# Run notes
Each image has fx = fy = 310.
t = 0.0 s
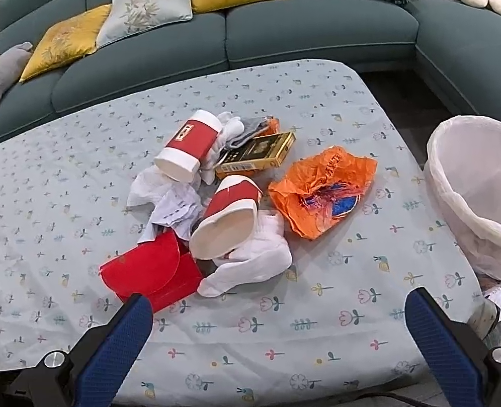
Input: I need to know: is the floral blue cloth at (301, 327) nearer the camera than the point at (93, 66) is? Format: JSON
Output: {"result": true}
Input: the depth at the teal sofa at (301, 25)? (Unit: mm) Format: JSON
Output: {"result_mm": 900}
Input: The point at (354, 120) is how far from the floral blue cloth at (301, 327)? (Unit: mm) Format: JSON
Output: {"result_mm": 322}
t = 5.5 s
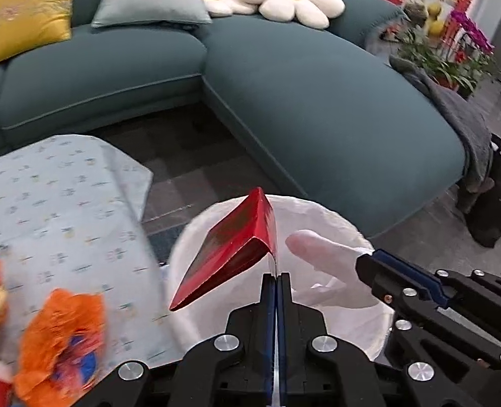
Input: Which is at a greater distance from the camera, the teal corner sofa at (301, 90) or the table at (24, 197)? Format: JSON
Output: {"result": "teal corner sofa"}
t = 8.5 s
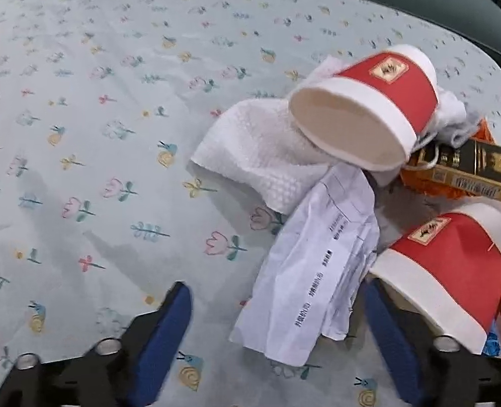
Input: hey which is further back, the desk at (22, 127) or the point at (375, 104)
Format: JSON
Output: {"result": "desk at (22, 127)"}
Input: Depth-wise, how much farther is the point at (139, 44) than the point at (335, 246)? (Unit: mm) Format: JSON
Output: {"result_mm": 105}
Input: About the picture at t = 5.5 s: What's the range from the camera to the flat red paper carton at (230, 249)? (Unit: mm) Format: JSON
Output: {"result_mm": 128}
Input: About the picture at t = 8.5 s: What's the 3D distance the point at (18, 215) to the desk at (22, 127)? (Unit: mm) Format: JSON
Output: {"result_mm": 85}
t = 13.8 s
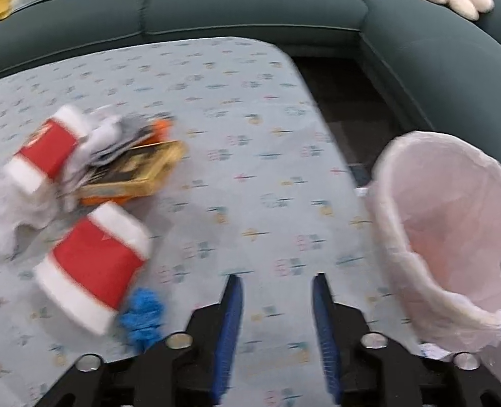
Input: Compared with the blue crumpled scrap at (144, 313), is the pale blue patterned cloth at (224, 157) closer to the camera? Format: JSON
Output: {"result": false}
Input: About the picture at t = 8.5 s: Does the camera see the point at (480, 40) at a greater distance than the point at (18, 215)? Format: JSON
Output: {"result": true}
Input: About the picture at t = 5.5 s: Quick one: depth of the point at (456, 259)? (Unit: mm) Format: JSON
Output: {"result_mm": 987}
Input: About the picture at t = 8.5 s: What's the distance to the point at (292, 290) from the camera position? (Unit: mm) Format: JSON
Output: {"result_mm": 133}
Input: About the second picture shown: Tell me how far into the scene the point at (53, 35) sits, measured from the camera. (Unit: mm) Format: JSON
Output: {"result_mm": 783}
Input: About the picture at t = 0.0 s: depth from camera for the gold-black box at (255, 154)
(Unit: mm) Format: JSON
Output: {"result_mm": 361}
